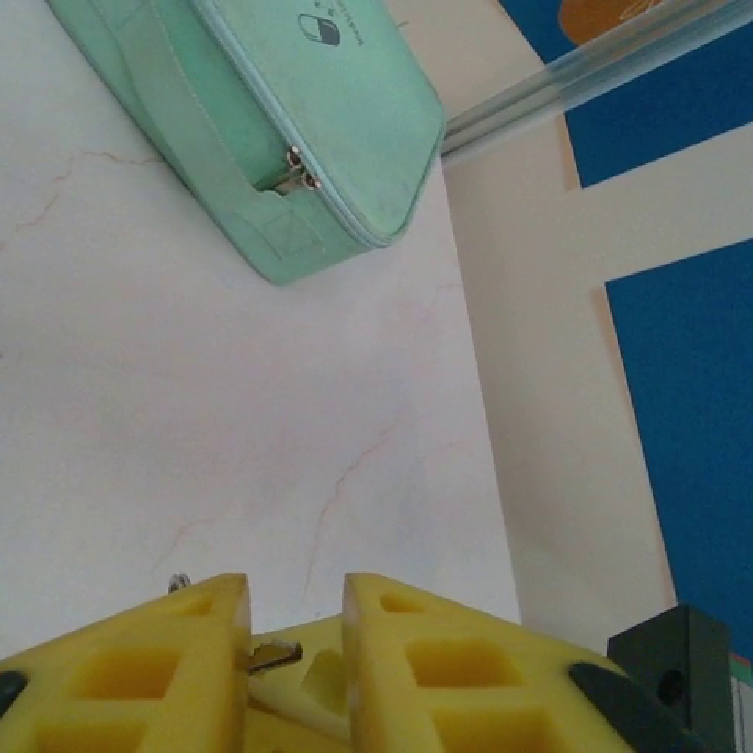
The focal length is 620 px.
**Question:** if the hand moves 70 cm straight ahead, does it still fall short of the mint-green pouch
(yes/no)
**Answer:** no

